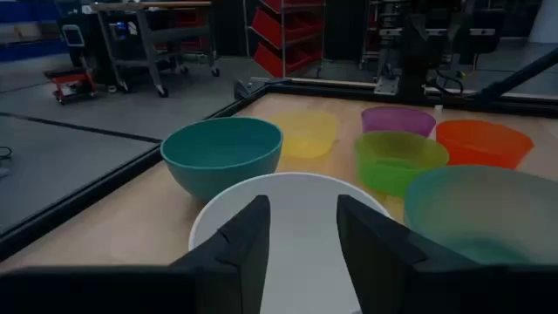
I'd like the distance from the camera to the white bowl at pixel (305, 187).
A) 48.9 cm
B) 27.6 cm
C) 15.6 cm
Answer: B)
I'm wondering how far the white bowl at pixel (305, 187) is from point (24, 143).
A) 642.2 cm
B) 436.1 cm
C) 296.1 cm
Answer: C)
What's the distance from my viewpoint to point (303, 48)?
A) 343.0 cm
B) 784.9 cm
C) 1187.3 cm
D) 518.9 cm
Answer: A)
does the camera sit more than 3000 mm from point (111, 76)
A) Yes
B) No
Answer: A)
